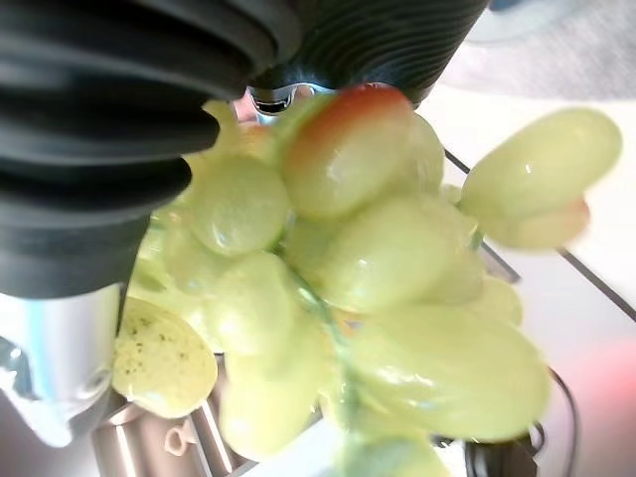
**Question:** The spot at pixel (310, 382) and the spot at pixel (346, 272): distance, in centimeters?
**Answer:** About 2.4 cm.

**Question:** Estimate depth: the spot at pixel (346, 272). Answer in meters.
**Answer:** About 0.064 m.

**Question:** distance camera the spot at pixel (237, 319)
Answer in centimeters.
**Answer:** About 7.0 cm.

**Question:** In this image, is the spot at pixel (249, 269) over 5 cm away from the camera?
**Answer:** Yes.

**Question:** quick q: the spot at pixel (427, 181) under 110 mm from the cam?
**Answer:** Yes.

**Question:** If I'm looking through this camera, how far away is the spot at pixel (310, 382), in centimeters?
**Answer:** About 6.7 cm.

